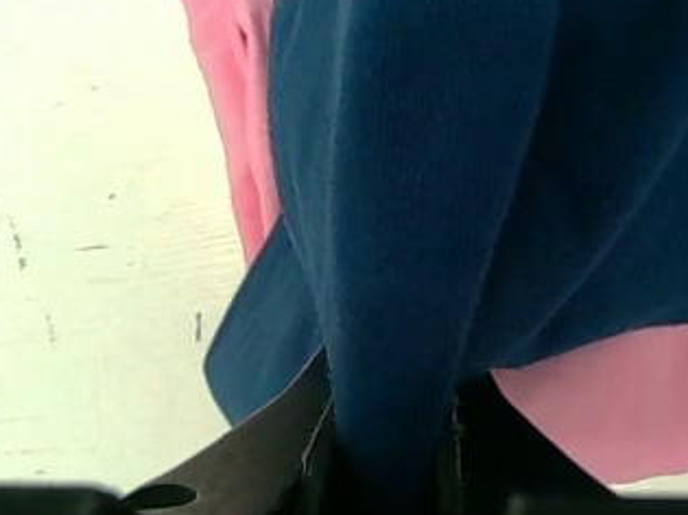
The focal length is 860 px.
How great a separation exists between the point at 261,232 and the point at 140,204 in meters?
0.062

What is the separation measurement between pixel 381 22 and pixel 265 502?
4.5 cm

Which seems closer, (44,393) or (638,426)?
(638,426)

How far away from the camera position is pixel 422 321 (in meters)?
0.090

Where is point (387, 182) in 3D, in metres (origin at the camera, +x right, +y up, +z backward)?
(0.005, 0.008, -0.086)

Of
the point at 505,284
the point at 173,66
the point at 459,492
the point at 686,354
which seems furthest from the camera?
the point at 173,66

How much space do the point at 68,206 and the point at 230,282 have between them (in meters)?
0.075

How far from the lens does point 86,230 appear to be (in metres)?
0.371

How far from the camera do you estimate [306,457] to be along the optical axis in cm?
8.9

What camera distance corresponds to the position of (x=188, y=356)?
1.207 ft

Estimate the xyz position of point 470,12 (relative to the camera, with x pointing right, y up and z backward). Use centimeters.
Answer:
(1.2, 2.3, -7.9)

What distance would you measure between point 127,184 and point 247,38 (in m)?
0.086

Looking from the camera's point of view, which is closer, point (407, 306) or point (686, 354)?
point (407, 306)

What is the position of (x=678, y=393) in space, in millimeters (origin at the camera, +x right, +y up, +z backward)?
(121, -50, -300)

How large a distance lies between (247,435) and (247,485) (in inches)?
0.61

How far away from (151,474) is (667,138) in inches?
12.47

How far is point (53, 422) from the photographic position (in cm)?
37.9

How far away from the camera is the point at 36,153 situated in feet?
1.221

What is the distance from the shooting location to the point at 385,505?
0.095m

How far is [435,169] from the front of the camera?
8.5 cm

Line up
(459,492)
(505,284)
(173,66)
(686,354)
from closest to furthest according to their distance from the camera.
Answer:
(459,492) < (505,284) < (686,354) < (173,66)

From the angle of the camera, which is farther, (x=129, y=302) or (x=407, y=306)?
(x=129, y=302)

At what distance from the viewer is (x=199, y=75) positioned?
35.9cm
